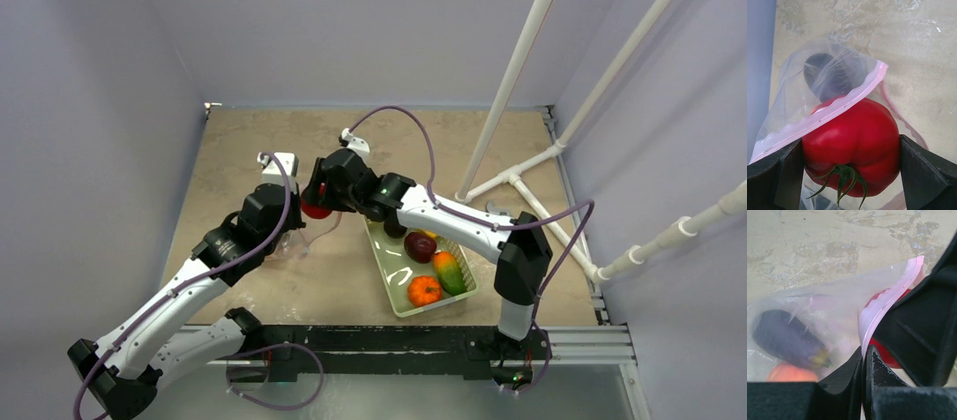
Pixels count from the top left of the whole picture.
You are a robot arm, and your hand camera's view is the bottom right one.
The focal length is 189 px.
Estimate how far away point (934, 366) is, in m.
0.100
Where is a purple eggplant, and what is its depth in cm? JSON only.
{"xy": [786, 338], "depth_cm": 29.6}
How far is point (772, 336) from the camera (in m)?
0.297
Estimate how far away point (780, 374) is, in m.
0.273
